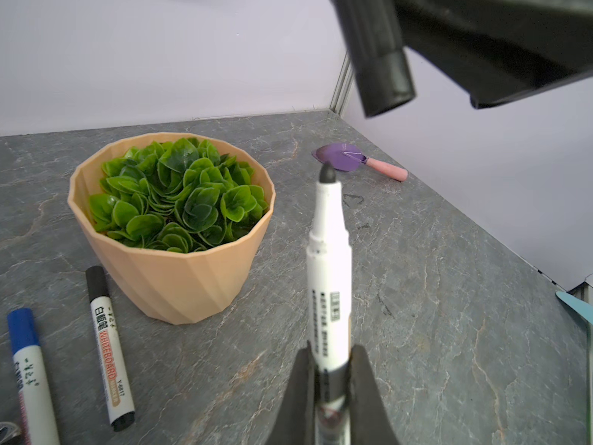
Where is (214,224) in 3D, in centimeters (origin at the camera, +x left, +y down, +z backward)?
(6.3, 0.1, -21.1)

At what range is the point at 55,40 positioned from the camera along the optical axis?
36.3 cm

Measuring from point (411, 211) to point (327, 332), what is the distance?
463mm

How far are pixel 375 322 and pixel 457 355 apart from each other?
11.0 centimetres

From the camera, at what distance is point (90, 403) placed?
0.211 meters

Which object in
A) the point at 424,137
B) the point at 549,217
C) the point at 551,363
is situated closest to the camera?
the point at 551,363

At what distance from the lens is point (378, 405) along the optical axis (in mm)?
61

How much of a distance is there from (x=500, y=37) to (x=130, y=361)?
298mm

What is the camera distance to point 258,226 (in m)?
0.200

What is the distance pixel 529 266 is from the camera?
0.452 m

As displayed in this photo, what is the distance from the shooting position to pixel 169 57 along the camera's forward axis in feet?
1.462

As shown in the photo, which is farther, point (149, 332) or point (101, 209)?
point (149, 332)

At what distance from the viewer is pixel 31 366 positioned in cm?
20.9

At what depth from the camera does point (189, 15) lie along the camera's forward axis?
16.90 inches

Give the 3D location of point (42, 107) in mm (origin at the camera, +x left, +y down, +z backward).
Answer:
(344, -148, -393)

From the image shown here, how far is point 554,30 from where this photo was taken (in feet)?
0.180

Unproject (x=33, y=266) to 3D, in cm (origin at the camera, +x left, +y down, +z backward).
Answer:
(24.1, 3.8, -27.0)

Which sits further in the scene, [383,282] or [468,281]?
[468,281]

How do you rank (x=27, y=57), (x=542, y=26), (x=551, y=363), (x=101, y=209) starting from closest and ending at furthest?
(x=542, y=26), (x=101, y=209), (x=551, y=363), (x=27, y=57)

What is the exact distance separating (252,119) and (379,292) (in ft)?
1.400

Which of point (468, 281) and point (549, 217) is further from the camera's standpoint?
point (549, 217)

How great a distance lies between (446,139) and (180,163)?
1.870 ft

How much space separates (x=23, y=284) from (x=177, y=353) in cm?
14.7
